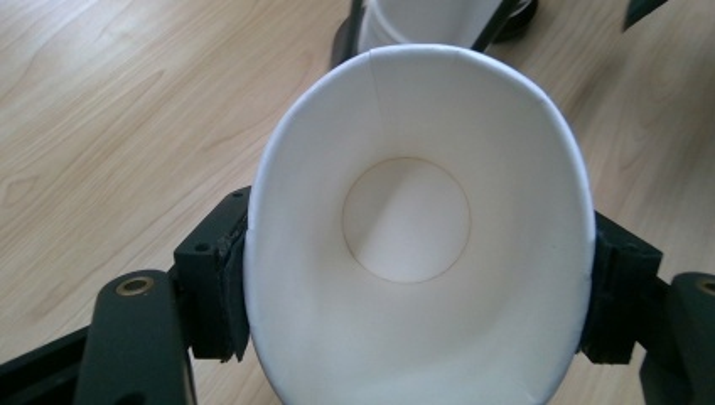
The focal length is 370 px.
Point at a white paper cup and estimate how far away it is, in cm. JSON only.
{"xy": [420, 237], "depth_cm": 12.4}
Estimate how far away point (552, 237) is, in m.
0.08
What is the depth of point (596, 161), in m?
0.26
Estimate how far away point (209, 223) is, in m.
0.07
